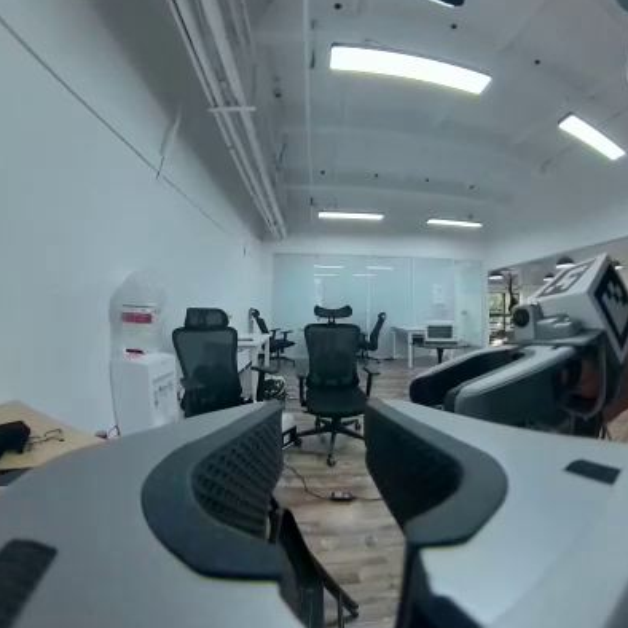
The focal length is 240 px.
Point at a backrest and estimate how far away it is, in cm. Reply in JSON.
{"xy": [332, 346], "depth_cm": 219.7}
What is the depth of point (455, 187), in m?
4.658
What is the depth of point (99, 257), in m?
1.058
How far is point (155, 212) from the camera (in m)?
1.565
